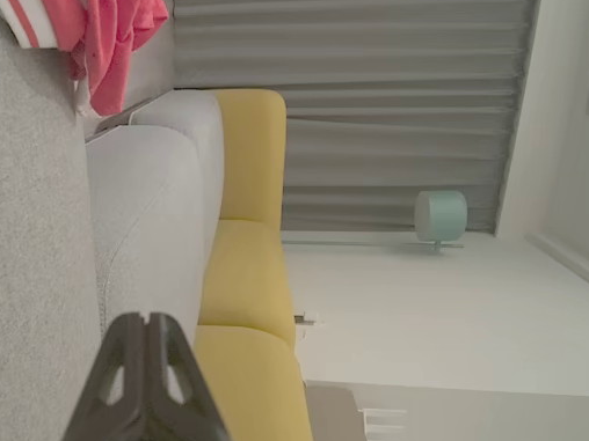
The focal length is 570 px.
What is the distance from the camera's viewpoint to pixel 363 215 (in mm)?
4050

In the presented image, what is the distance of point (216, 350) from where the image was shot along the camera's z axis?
1.63 meters

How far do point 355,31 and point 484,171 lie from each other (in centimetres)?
121.1

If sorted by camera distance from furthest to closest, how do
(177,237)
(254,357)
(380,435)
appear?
(380,435), (254,357), (177,237)

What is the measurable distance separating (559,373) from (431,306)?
2.182 feet

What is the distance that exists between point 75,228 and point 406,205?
3813mm

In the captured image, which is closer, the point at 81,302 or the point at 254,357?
the point at 81,302

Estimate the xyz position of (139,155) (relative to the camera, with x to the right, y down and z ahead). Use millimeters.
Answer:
(-306, -133, 1130)

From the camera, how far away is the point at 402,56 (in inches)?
148.95

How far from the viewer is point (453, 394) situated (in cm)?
214.4

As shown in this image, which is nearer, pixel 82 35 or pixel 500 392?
pixel 82 35

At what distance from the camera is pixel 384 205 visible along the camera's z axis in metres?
4.04

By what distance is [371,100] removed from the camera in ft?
12.60

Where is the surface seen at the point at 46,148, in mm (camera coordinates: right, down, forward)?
(-125, -39, 278)

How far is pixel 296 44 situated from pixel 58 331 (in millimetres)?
3595

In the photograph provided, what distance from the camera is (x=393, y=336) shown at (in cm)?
251.7

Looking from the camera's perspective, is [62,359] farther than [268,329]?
No

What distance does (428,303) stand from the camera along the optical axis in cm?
290.7

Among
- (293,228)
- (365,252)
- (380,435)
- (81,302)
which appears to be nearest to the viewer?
(81,302)

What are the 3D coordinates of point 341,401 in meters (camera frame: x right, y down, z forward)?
(0.164, 0.629, 2.017)

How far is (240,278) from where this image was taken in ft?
6.99

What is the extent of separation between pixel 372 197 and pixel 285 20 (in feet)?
4.10

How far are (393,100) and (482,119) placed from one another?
1.826ft
